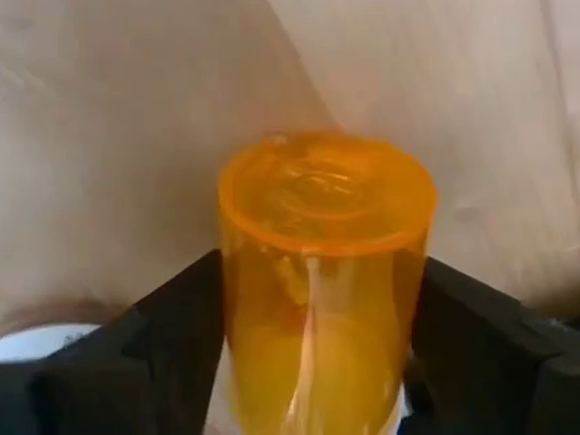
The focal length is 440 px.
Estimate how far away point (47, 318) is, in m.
0.121
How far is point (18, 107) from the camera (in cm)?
8.3
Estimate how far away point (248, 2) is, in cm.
7.8
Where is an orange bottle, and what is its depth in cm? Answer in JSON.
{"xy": [329, 197], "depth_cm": 8.7}
